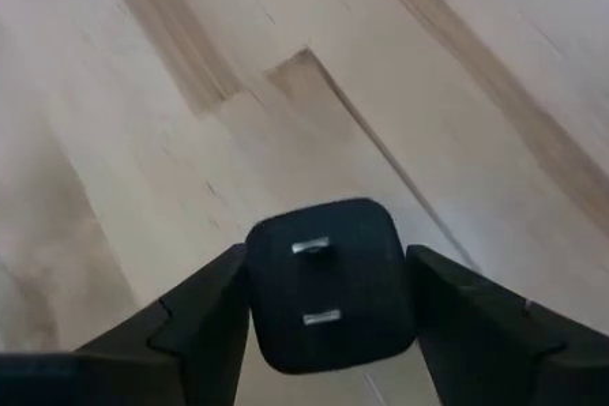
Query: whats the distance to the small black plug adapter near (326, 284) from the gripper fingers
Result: 20 millimeters.
